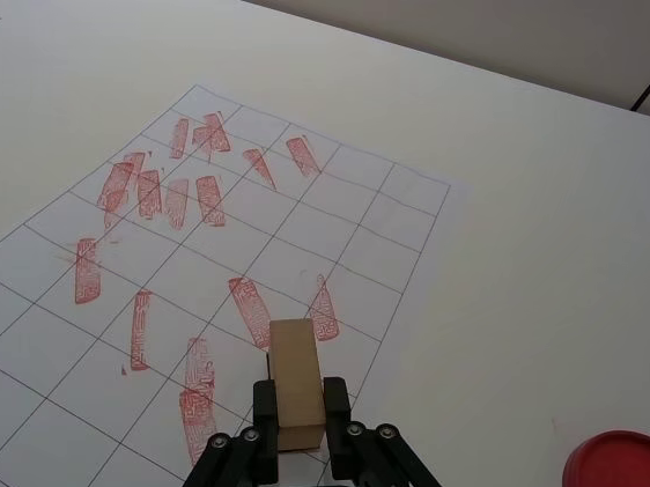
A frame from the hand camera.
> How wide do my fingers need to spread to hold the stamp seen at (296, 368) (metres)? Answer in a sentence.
The stamp seen at (296, 368) is roughly 0.017m across.
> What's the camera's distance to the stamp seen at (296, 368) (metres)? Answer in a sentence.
The camera depth at the stamp seen at (296, 368) is 0.167m.
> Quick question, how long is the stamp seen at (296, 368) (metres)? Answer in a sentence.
End to end, the stamp seen at (296, 368) spans about 0.048m.
